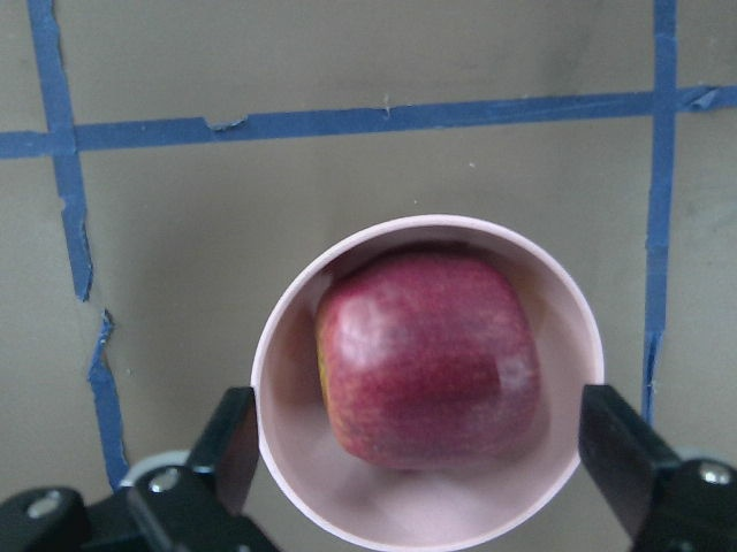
Width-wise, the dark red apple comes in at 7 cm.
Measured point to point, the bowl near 380,508 and the dark red apple near 428,357 are 8 cm apart.
In terms of distance to the camera, between the bowl and the dark red apple the larger belongs to the bowl.
